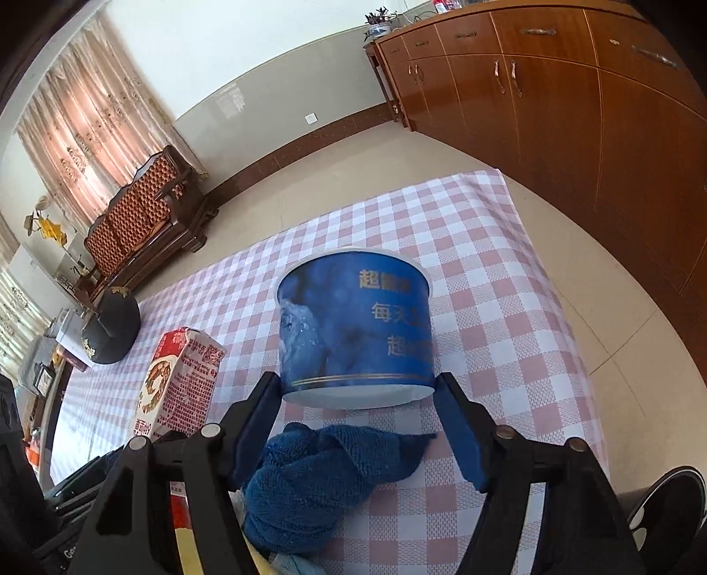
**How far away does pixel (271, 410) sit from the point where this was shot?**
approximately 0.3 feet

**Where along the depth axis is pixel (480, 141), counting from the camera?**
approximately 3.3 feet

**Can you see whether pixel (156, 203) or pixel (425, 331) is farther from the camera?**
pixel (156, 203)

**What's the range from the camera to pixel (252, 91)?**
approximately 5.3 feet

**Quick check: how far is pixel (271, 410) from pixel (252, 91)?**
approximately 8.2 feet

